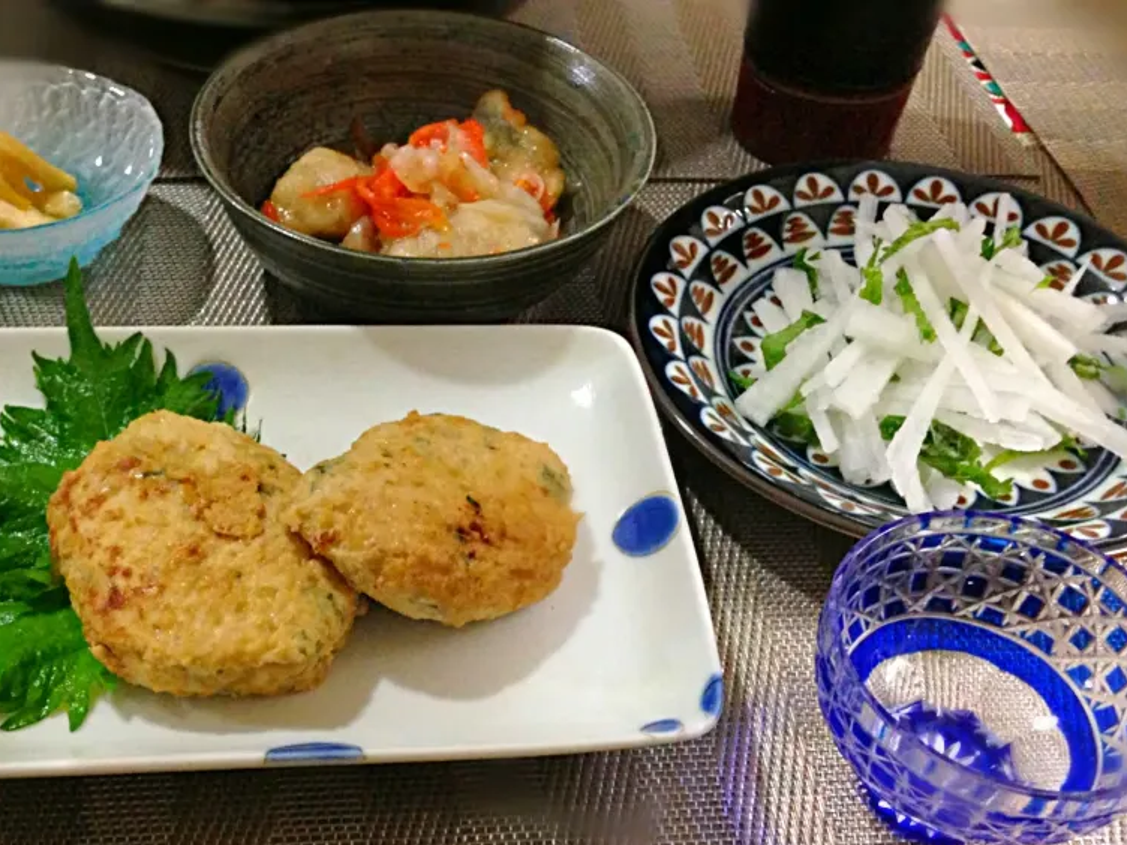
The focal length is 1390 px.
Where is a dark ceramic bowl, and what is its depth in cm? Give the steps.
Pixel: (393, 105)
Opposite edges: (191, 128), (649, 164)
Span in the image = √((649 − 191)² + (164 − 128)²) = 459 px
Physical span ≈ 13.0 cm
Distance from the camera = focal length × physical span / span in the image = 1390 × 13.0 / 459 = 39.4 cm
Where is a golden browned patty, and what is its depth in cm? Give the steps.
Pixel: (197, 562)
Opposite edges: (89, 457), (319, 682)
Span in the image = √((319 − 89)² + (682 − 457)²) = 322 px
Physical span ≈ 6.8 cm
Distance from the camera = focal length × physical span / span in the image = 1390 × 6.8 / 322 = 29.4 cm
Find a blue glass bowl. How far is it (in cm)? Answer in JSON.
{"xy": [44, 125], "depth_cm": 41.9}
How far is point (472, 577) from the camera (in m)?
0.296
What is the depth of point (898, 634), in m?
0.312
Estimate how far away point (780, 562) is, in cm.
34.0
